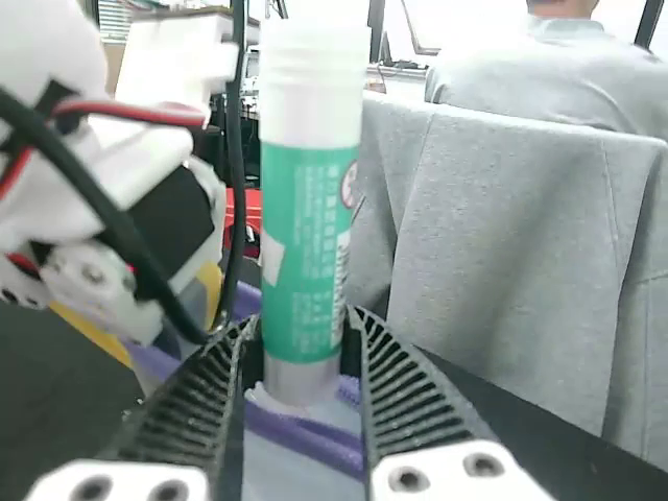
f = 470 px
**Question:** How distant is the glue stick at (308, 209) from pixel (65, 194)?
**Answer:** 0.05 meters.

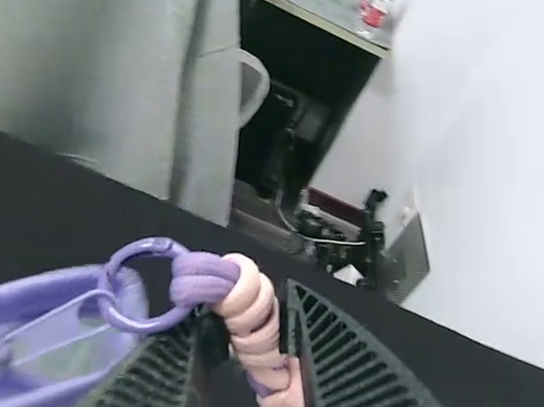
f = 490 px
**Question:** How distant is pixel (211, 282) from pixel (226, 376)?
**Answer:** 0.26 meters.

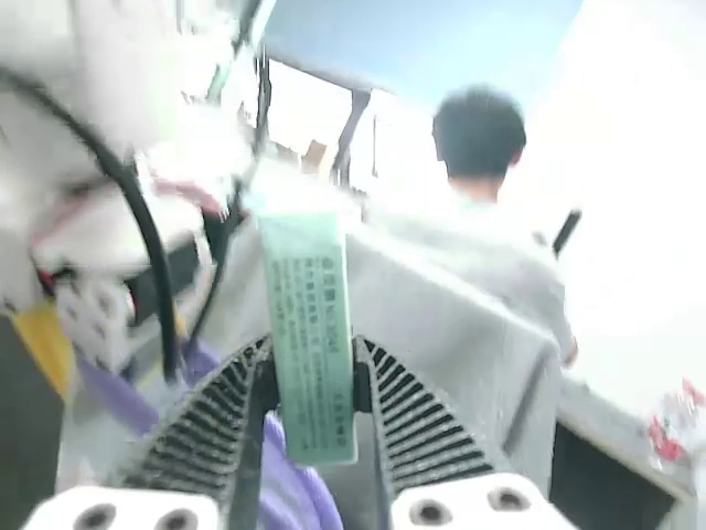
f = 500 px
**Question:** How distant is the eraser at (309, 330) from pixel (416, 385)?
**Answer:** 0.03 meters.

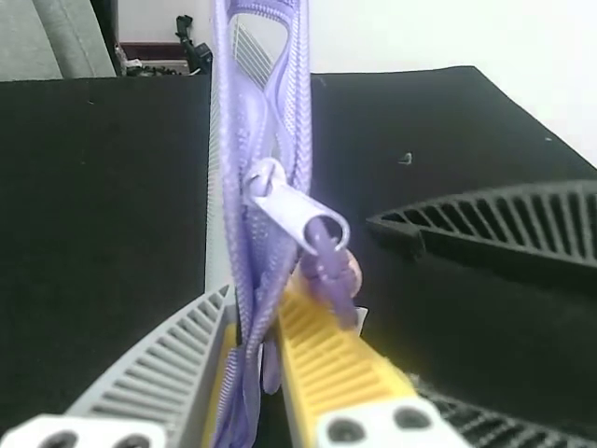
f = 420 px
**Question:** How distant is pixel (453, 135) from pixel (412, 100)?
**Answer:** 0.07 meters.

